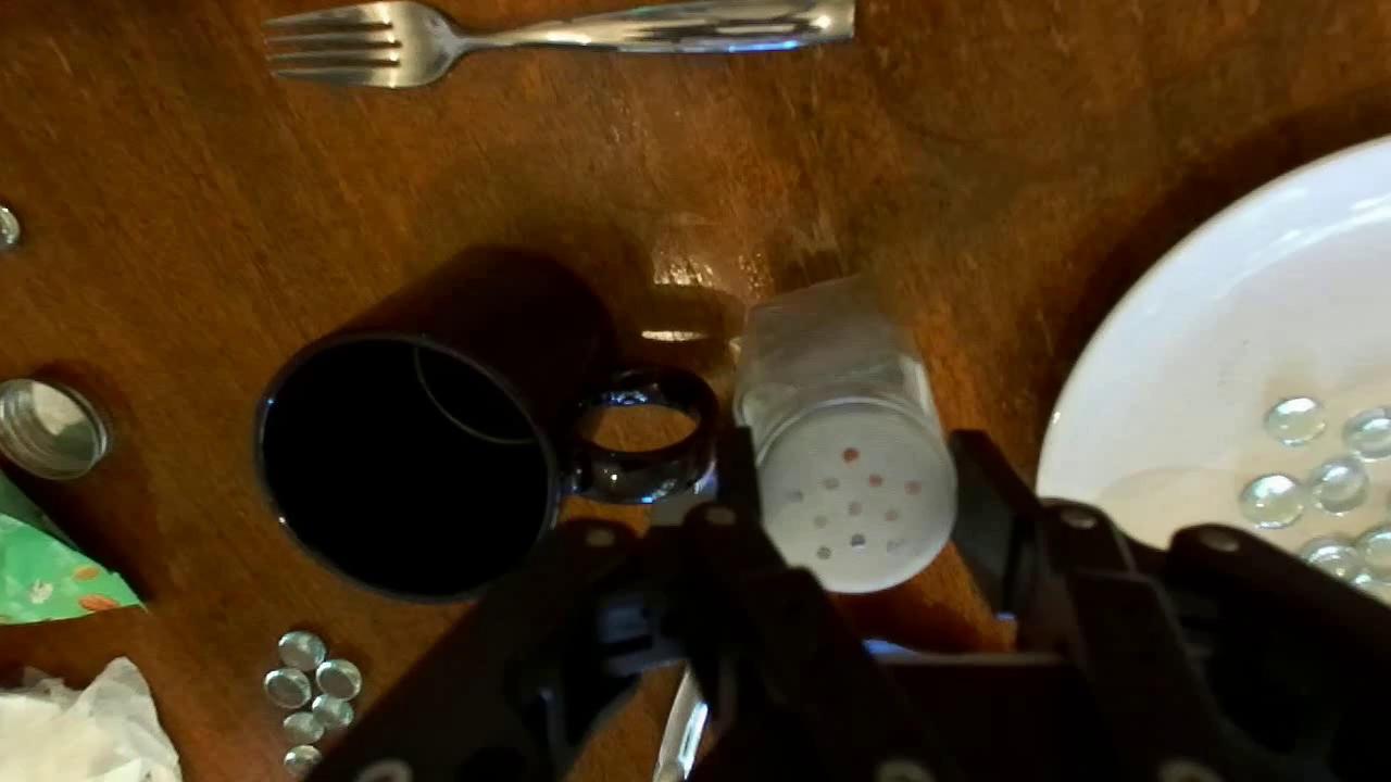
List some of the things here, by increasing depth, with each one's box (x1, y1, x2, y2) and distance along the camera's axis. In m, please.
- white plate: [1037, 137, 1391, 551]; 0.258 m
- clear glass bead: [1264, 396, 1326, 446]; 0.276 m
- black mug: [254, 249, 717, 602]; 0.279 m
- clear glass bead: [1306, 456, 1369, 515]; 0.283 m
- clear glass bead: [1239, 474, 1307, 529]; 0.287 m
- silver metal lid: [0, 205, 22, 252]; 0.288 m
- silver metal lid: [0, 379, 111, 480]; 0.314 m
- green paper packet: [0, 474, 140, 625]; 0.326 m
- silver metal lid: [277, 631, 327, 672]; 0.350 m
- silver metal lid: [315, 658, 363, 701]; 0.352 m
- silver metal lid: [263, 668, 312, 709]; 0.358 m
- crumpled white tissue: [0, 657, 181, 782]; 0.360 m
- silver metal lid: [283, 711, 325, 745]; 0.369 m

